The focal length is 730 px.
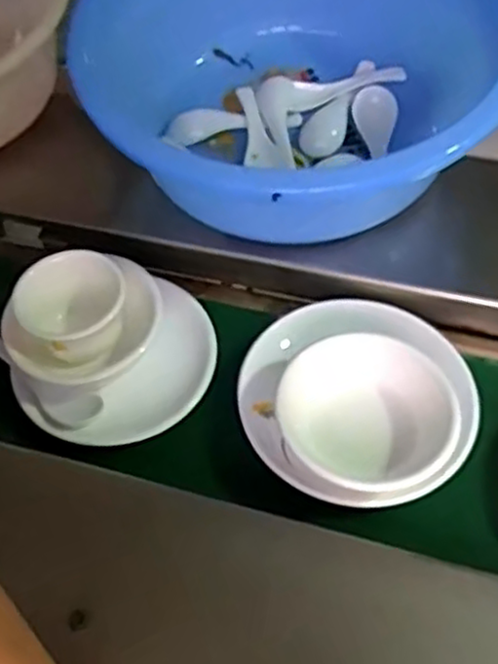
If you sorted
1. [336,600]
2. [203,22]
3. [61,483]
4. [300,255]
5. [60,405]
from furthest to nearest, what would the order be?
[203,22], [300,255], [60,405], [61,483], [336,600]

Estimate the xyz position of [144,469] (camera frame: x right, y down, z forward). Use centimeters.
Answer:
(-6.9, 9.0, 47.4)

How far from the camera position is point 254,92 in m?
0.634

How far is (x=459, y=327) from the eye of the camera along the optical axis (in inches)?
21.73

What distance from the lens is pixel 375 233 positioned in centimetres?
57.9

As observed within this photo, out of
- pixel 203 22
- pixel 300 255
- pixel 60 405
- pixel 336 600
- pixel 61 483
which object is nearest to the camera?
pixel 336 600

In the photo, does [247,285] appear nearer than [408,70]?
Yes

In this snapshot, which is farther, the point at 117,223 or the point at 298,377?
the point at 117,223

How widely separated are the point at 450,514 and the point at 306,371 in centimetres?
12.5

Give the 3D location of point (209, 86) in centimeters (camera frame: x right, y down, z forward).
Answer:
(-3.8, -23.2, 68.3)

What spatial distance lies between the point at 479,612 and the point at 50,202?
428 millimetres

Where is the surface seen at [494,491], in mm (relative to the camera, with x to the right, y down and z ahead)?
(153, 100, 467)

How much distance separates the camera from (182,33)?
644 mm

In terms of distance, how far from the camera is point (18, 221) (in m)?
0.598

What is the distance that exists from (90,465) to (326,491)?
152mm

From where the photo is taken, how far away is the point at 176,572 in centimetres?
42.1

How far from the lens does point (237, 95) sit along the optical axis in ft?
2.060

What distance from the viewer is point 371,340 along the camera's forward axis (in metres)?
0.488

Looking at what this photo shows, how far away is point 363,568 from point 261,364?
0.532 feet

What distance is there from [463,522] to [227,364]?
0.615 feet

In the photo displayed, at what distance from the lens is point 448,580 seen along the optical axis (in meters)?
0.409

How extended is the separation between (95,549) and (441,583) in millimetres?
198

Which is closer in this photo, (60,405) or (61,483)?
(61,483)
